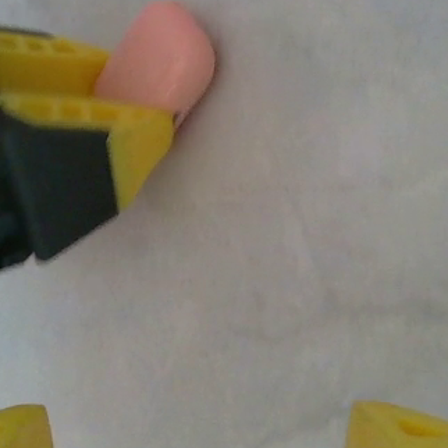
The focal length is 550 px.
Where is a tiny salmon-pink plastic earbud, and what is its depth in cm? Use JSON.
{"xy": [162, 64], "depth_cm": 20.6}
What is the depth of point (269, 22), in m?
0.20
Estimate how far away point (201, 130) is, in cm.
22.2
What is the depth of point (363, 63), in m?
0.18
